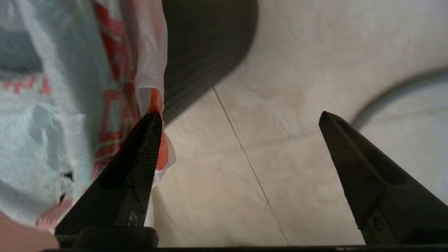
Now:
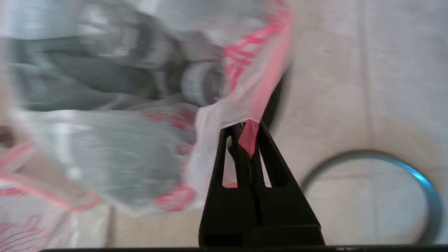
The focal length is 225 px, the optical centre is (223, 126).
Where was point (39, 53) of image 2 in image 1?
out of view
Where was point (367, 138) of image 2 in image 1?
out of view
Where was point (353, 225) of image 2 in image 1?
[433, 178]
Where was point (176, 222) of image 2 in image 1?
[210, 187]
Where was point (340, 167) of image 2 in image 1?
[405, 101]
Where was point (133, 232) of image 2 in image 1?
[175, 198]
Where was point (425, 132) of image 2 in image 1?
out of view
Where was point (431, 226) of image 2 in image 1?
out of view
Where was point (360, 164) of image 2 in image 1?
[442, 91]
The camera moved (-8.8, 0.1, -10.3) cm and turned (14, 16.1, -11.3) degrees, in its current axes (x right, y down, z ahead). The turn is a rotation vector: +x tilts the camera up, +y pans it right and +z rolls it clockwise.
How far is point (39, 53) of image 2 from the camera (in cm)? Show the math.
Match in image 1: out of view, so can't triangulate
Depth ≈ 18.8 cm
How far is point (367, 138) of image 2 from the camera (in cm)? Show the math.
Match in image 1: out of view, so can't triangulate
Depth ≈ 41.2 cm
